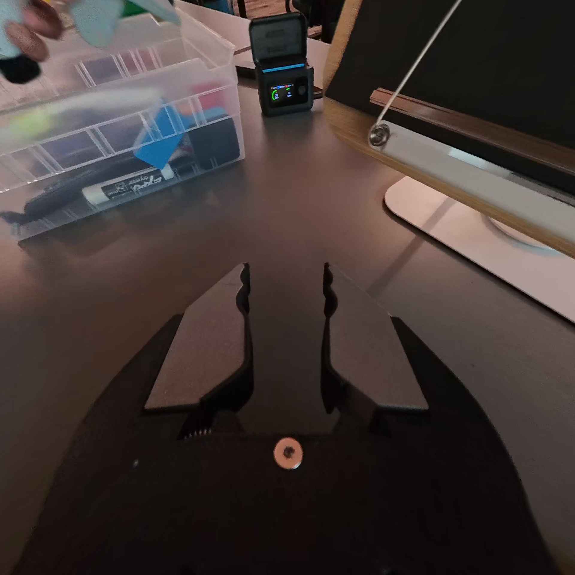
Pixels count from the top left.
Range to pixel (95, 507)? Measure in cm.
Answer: The camera is 4.3 centimeters from pixel (95, 507).
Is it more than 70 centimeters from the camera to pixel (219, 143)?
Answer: No.
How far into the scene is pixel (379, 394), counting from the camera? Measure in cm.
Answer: It's 6.5 centimeters away.
